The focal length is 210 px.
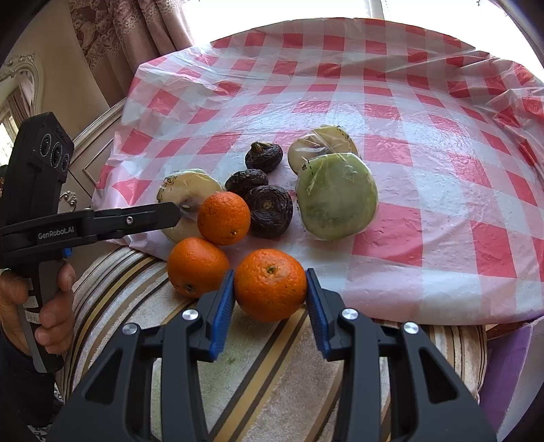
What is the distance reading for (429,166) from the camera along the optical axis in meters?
0.172

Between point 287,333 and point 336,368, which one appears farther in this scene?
point 287,333

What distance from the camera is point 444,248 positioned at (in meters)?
0.122

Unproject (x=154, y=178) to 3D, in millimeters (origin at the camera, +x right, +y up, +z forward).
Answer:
(-178, 69, 280)

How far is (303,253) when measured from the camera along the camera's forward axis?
152 mm

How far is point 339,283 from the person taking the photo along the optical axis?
0.132 meters

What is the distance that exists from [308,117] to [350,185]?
196mm

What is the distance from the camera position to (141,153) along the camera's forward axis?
1.145ft

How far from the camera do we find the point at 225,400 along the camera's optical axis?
78 mm

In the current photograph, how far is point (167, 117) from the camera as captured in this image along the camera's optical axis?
37.0 cm

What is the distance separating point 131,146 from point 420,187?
0.490 meters

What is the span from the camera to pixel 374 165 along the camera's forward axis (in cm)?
19.0

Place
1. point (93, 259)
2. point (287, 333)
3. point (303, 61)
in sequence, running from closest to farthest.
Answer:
point (287, 333), point (93, 259), point (303, 61)

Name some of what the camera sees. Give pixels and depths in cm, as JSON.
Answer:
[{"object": "striped cloth", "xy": [258, 367], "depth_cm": 9.4}, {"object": "checked plastic sheet", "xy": [408, 136], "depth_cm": 20.8}]

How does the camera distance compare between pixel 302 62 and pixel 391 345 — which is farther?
pixel 302 62

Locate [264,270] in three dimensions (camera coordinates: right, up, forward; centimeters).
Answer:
(-0.3, -2.3, 10.4)

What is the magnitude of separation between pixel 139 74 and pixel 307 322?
1.813 feet

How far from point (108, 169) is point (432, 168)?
19.54 inches
